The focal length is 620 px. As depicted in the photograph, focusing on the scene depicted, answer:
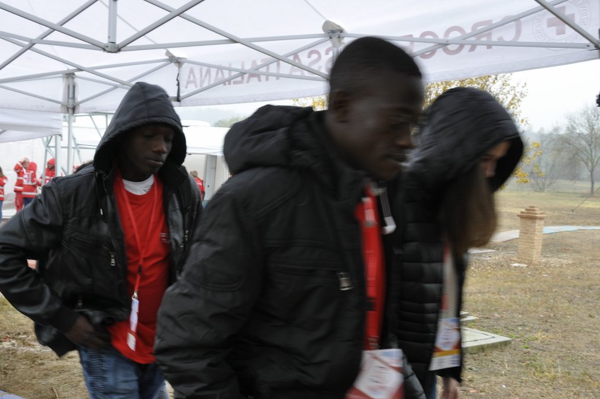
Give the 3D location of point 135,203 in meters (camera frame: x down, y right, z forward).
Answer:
(0.02, -0.73, 2.71)

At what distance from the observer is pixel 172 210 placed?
275 centimetres

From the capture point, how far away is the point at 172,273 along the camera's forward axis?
8.80 ft

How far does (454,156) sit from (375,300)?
880 mm

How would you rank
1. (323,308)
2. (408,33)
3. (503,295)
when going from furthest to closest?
(503,295) > (408,33) > (323,308)

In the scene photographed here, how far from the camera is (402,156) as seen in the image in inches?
62.9

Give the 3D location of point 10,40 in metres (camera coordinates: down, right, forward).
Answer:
(-1.85, -3.35, 6.99)

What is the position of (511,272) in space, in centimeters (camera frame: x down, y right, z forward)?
(158, 453, 1388)

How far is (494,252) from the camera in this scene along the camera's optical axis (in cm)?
1767

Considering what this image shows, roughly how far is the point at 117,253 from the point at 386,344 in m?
1.26

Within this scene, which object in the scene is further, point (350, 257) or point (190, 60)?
point (190, 60)

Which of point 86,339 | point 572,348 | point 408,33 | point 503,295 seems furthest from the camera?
point 503,295

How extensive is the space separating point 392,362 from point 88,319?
1.34m

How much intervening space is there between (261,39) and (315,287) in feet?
19.6

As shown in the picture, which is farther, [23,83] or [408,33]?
[23,83]

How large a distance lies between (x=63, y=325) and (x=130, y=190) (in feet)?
2.17

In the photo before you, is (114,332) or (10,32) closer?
(114,332)

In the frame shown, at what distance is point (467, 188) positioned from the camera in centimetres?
238

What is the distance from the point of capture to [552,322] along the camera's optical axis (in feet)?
29.8

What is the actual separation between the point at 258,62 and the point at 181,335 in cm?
658

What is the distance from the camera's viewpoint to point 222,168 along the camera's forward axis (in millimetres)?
27121

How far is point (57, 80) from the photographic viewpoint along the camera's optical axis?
896 cm

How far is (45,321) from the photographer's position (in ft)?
7.89
